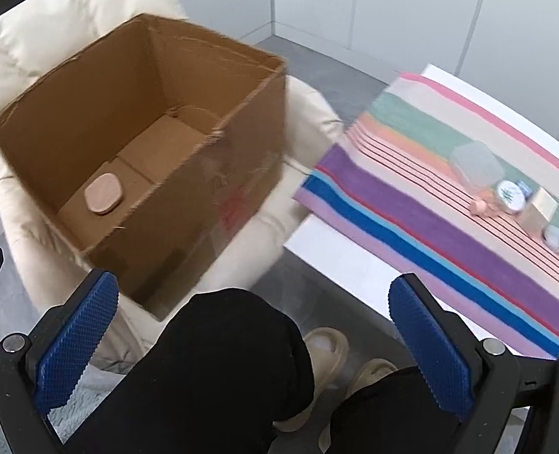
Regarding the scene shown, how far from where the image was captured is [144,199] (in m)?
0.244

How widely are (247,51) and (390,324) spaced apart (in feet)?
1.223

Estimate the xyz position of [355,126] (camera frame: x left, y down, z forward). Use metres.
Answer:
(-0.124, -0.158, 0.506)

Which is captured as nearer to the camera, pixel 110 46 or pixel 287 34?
pixel 110 46

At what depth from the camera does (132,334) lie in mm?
397

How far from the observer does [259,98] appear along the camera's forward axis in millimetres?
313

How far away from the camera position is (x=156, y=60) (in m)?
0.473

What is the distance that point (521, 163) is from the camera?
0.490 metres

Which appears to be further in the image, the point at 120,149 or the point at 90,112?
the point at 120,149

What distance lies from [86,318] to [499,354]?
0.115m

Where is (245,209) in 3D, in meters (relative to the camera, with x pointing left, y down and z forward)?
(0.046, -0.024, 0.450)

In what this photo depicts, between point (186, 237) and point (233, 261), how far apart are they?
133mm

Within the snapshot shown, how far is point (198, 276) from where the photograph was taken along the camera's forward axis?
0.439 metres

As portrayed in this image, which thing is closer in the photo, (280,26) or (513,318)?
(513,318)

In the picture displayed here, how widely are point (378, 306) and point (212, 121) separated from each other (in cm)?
38.2

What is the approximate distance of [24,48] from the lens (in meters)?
0.380

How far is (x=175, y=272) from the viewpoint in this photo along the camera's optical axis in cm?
36.7
